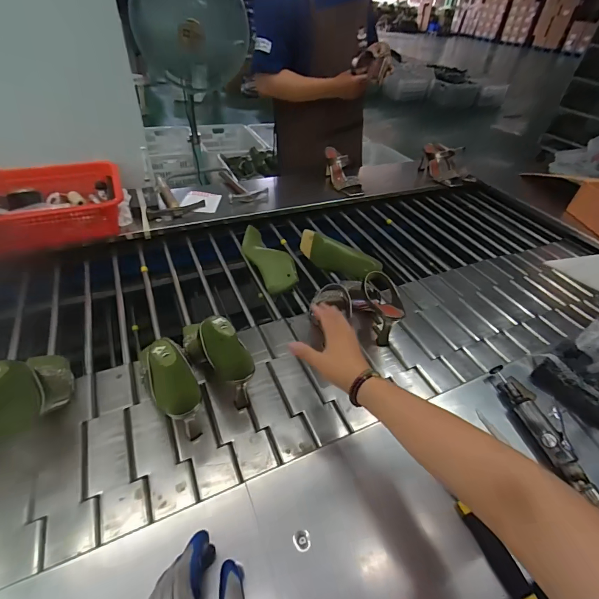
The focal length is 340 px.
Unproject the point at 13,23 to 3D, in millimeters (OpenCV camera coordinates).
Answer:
(-693, -671, 823)

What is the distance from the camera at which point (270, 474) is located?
47.7 centimetres

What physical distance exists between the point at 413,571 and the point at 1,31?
1.38 meters

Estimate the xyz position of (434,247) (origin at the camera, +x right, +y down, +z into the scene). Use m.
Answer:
(0.431, -0.165, 1.085)

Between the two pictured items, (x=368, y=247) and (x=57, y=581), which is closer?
(x=57, y=581)

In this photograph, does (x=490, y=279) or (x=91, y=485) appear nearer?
(x=91, y=485)

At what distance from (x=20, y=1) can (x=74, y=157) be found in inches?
14.01

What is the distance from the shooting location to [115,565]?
1.297ft

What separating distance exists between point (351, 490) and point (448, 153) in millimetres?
1349

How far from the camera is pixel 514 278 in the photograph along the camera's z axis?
973mm

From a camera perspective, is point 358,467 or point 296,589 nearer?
point 296,589

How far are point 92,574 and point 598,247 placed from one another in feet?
4.60

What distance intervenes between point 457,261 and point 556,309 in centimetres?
27.4

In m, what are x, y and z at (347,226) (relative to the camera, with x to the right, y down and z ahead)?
(0.161, -0.244, 1.132)

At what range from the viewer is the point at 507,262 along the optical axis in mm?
1043

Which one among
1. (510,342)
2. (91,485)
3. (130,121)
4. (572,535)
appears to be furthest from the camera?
(130,121)

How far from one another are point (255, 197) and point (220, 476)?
861 mm

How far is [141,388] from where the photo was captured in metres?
0.62

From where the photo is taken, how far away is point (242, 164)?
2540mm

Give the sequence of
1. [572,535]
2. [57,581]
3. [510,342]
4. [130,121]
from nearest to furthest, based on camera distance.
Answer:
1. [572,535]
2. [57,581]
3. [510,342]
4. [130,121]

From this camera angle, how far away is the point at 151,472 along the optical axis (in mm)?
509

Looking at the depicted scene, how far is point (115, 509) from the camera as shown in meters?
0.47

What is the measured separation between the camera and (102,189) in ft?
3.36
